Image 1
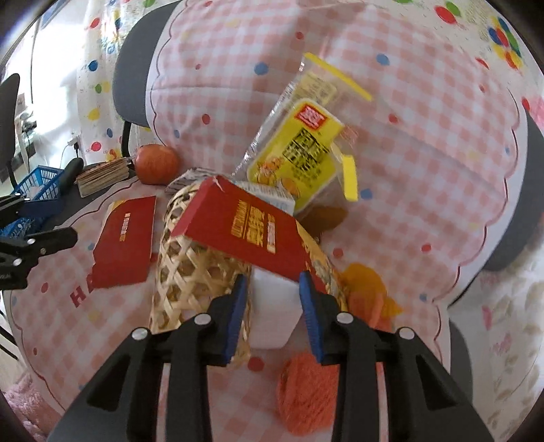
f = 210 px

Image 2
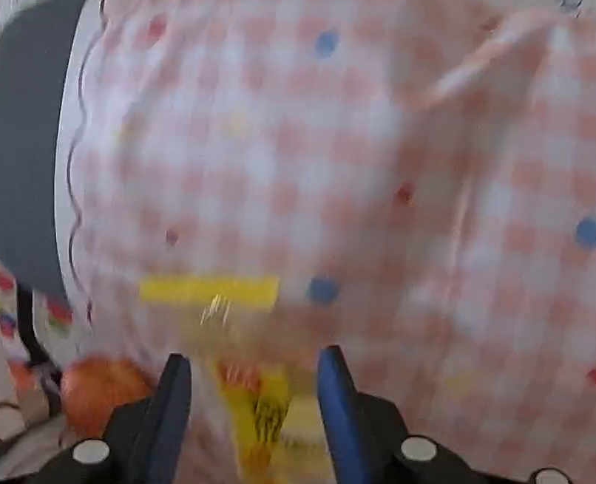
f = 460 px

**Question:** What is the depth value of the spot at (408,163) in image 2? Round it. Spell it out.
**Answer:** Twenty centimetres

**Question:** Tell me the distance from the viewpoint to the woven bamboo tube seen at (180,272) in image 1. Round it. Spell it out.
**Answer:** Twelve centimetres

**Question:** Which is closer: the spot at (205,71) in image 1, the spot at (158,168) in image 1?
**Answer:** The spot at (205,71) in image 1

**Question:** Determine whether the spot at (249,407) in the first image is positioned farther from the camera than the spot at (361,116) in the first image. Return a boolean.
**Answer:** False

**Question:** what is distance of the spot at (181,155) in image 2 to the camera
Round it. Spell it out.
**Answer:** Twenty-six centimetres

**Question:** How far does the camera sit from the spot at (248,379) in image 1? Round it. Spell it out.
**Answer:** Fourteen centimetres

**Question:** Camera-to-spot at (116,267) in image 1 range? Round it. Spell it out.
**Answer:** Eighteen centimetres

